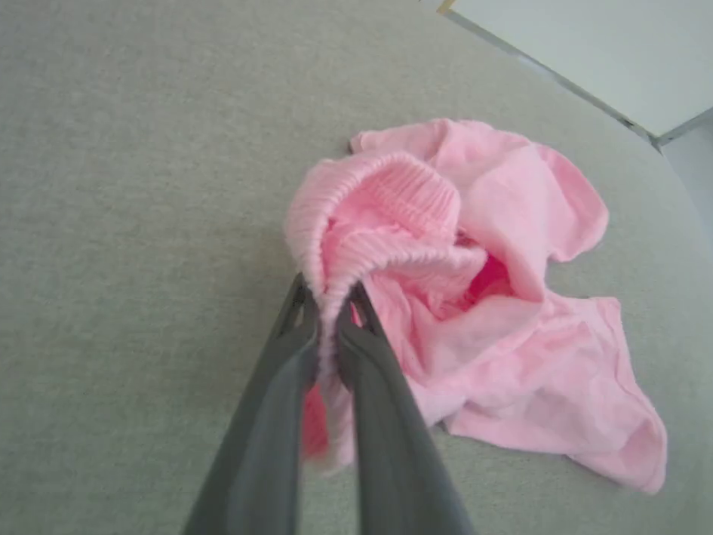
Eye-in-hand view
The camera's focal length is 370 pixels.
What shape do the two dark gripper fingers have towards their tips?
They are long and narrow towards the tips.
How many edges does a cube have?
Twelve edges
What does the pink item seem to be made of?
It seems to be made of soft fabric.
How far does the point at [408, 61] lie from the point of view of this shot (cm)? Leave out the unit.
30.8
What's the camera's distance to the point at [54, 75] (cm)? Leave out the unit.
15.1
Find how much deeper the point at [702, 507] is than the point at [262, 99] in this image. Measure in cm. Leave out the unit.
12.0
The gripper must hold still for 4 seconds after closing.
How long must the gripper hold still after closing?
4 seconds
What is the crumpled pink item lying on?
The crumpled pink item is lying on a plain grey surface.
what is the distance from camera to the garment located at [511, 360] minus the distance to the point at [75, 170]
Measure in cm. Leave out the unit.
8.2
